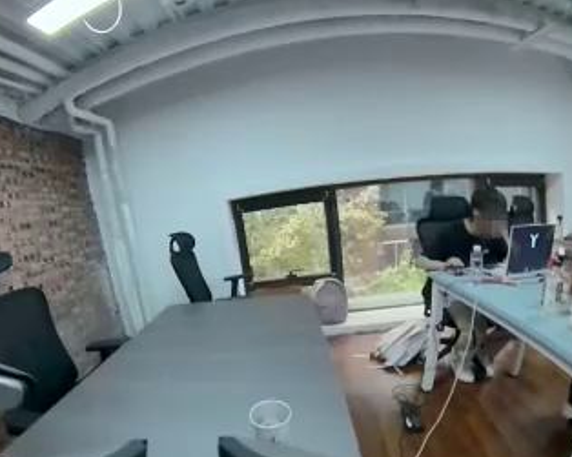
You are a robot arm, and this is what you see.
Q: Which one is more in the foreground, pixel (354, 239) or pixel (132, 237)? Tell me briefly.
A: Comparing pixel (354, 239) and pixel (132, 237), the smaller distance from the camera belongs to pixel (132, 237).
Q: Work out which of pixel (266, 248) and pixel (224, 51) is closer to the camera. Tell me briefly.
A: Of pixel (266, 248) and pixel (224, 51), nearest the camera position is pixel (224, 51).
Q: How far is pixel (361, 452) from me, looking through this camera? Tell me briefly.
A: Pixel (361, 452) has a depth from the camera of 3.7 ft.
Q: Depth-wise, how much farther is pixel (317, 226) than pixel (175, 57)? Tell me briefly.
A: Measured from the camera, pixel (317, 226) sits behind pixel (175, 57) by 2.8 ft.
